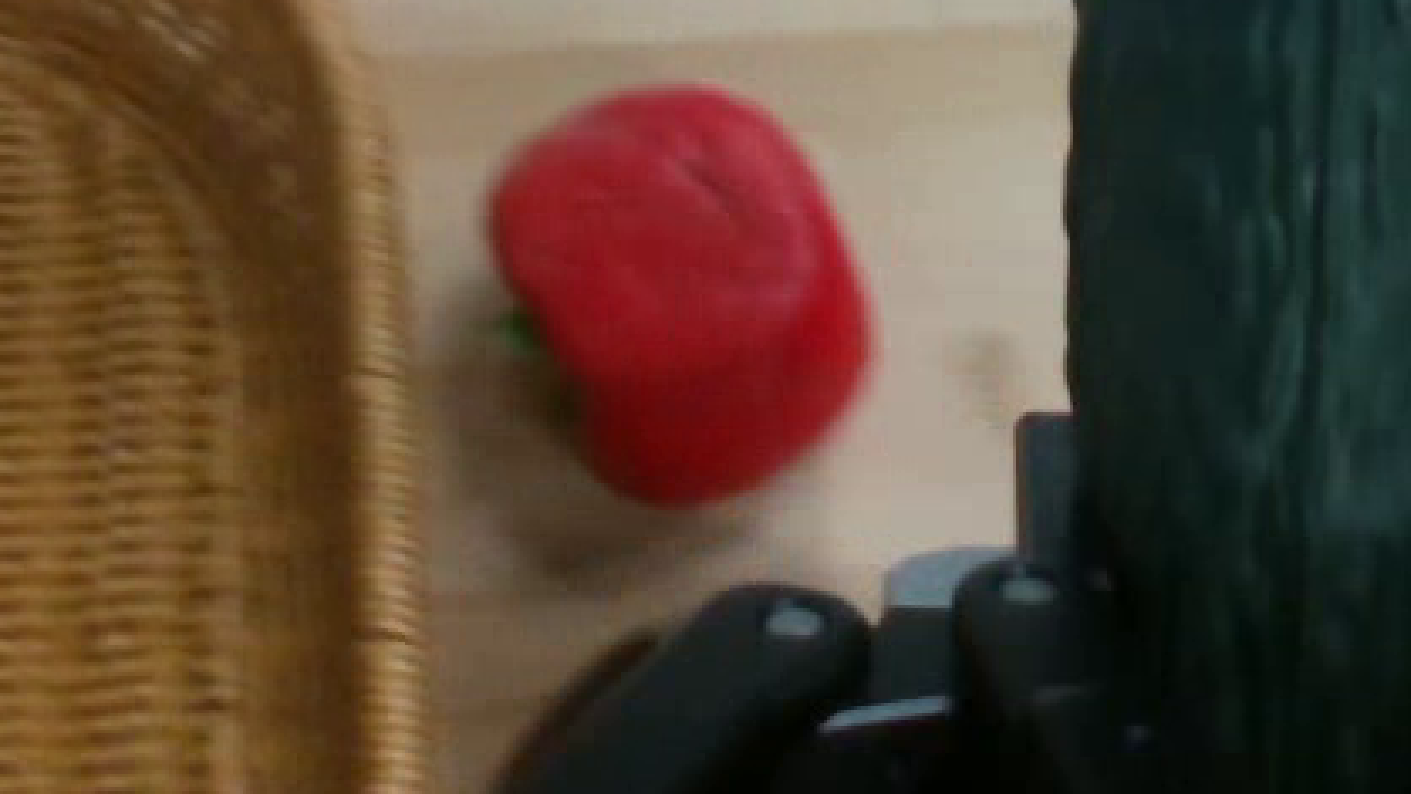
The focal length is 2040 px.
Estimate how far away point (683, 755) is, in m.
0.117
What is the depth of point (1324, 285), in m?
0.136
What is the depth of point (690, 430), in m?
0.375
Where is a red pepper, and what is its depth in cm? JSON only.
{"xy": [670, 251], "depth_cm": 37.3}
